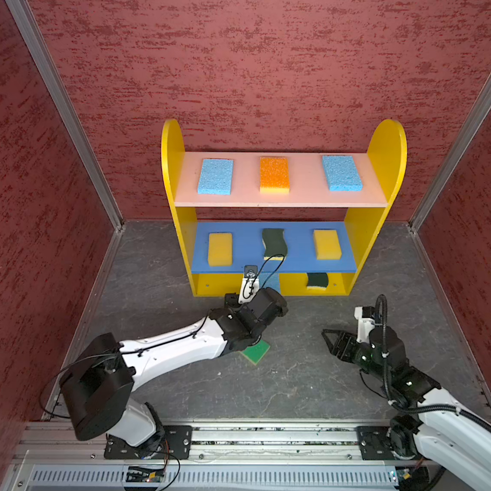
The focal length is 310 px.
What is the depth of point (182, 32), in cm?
75.9
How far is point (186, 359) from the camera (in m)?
0.526
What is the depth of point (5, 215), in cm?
70.7
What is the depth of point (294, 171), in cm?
78.6
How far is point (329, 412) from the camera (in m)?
0.809
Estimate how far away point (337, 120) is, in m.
0.936
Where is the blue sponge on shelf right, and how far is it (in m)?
(341, 173), 0.759 m
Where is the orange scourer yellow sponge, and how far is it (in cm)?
(274, 172), 74.8 cm
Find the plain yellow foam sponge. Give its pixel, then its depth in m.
(220, 244), 0.953 m
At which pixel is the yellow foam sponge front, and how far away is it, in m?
(328, 247), 0.939 m
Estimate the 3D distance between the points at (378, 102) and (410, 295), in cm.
61.1
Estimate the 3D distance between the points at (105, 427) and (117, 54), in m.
0.854
